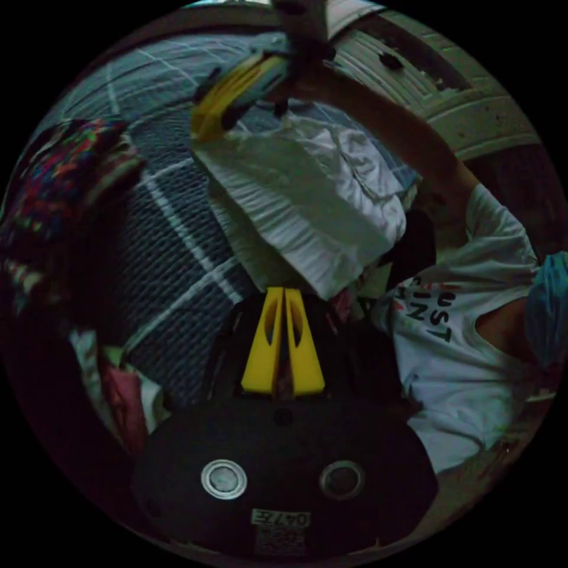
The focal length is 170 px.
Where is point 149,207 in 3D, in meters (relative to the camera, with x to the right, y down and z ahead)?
(-0.186, -0.110, 0.165)

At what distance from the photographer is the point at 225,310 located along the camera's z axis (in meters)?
0.20

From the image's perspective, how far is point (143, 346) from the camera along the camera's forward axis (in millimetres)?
151

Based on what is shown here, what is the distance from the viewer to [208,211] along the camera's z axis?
8.09 inches

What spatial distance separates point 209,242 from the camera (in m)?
0.20

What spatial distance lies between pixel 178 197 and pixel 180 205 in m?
0.01

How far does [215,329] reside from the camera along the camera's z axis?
0.19 metres

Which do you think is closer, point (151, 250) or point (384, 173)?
point (151, 250)

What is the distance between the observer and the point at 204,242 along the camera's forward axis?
200 mm

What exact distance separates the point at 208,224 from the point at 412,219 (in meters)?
0.83

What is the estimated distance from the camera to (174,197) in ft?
0.60

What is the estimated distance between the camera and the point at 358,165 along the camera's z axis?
15.17 inches

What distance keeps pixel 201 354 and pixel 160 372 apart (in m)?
0.06

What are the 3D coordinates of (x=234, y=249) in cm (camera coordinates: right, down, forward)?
(-6.8, -5.1, 21.1)

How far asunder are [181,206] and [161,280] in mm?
105

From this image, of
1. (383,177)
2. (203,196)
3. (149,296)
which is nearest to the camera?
(149,296)

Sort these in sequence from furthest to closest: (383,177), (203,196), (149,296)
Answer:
(383,177)
(203,196)
(149,296)

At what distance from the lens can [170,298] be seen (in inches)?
6.90

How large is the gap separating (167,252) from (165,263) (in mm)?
14

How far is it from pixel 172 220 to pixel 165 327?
139 millimetres

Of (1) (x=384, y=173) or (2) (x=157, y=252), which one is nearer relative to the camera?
(2) (x=157, y=252)

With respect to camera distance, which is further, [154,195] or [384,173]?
[384,173]

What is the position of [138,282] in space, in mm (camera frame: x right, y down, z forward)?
(-181, -8, 157)
